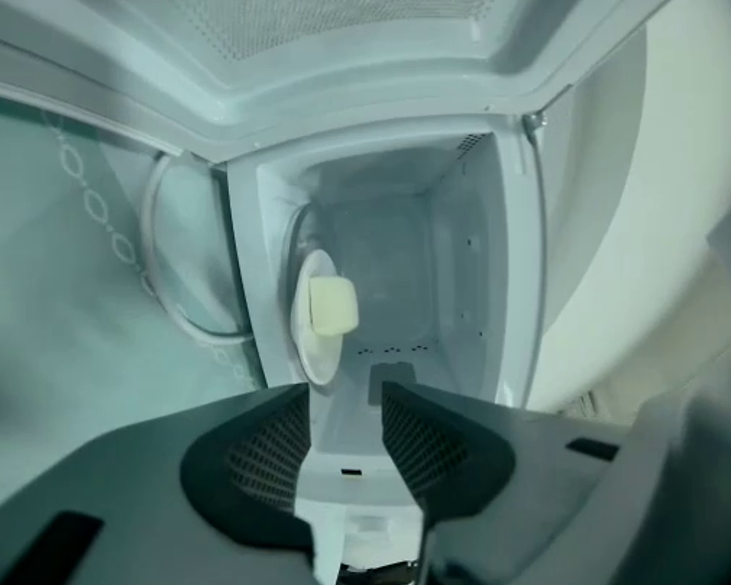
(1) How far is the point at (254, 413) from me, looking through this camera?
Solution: 0.063 m
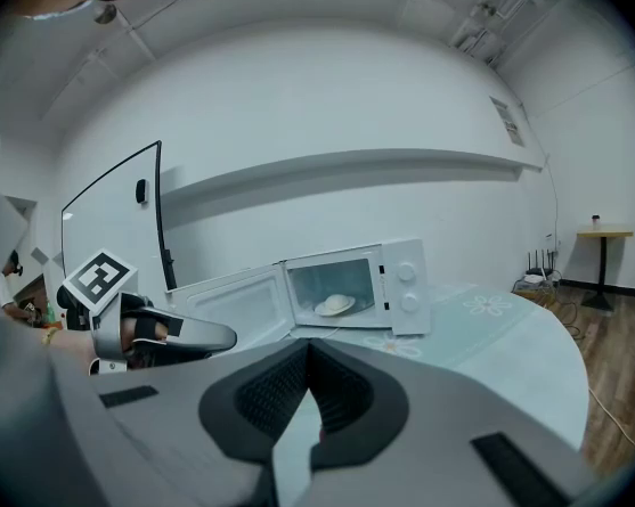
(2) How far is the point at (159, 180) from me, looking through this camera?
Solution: 0.607 m
